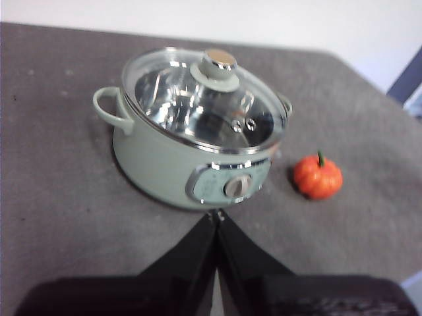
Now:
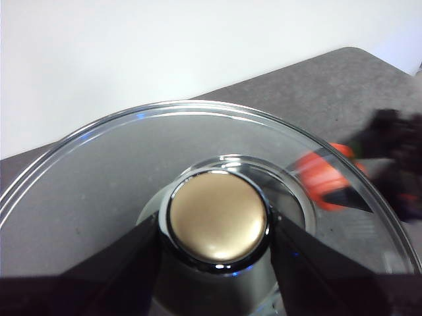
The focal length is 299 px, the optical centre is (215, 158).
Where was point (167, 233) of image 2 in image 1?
moved
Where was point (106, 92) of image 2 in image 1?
out of view
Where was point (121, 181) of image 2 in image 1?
out of view
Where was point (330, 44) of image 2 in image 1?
[314, 38]
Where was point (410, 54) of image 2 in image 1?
[375, 82]
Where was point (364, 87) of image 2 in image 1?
[336, 79]
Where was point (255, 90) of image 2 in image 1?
[238, 50]
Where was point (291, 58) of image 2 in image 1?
[278, 36]
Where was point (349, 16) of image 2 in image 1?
[337, 16]
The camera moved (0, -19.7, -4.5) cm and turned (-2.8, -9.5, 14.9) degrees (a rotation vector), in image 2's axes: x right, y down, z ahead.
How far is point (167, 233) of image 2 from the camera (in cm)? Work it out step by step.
In image 1: it moved, so can't triangulate
Depth by eye ≈ 10.6 cm
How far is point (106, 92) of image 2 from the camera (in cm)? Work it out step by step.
In image 1: out of view, so can't triangulate
Depth by eye ≈ 76.1 cm
